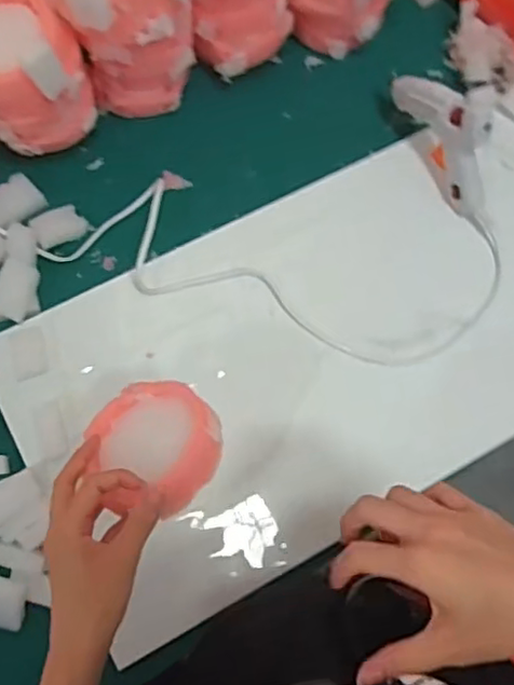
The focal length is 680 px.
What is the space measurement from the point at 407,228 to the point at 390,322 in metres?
0.094

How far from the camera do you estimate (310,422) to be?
0.622 meters

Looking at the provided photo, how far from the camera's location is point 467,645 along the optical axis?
352mm

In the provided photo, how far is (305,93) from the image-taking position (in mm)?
715

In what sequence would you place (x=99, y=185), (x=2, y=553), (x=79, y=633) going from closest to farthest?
(x=79, y=633) → (x=2, y=553) → (x=99, y=185)

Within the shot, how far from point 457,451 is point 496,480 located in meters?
0.858

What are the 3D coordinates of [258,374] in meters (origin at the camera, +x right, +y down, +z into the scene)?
(0.001, 0.029, 0.626)

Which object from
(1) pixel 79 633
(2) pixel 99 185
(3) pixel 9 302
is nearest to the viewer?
(1) pixel 79 633

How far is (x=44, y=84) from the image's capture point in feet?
1.777

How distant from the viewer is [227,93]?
2.277ft

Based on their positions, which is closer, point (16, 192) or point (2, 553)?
point (2, 553)

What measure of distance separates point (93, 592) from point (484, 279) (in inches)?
17.95

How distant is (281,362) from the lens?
2.067 ft

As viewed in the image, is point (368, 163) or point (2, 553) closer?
point (2, 553)

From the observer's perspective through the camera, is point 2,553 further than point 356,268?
No

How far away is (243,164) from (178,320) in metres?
0.189

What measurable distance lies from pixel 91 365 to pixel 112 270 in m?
0.100

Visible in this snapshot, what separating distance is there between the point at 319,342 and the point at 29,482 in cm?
28.2

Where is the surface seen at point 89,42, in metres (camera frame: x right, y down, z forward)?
(-0.149, -0.266, 0.583)

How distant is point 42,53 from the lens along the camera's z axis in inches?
20.28

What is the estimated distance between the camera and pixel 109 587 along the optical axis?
0.406 metres

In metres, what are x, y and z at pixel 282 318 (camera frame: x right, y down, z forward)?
(0.023, -0.023, 0.637)

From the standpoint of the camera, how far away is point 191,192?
0.686 m
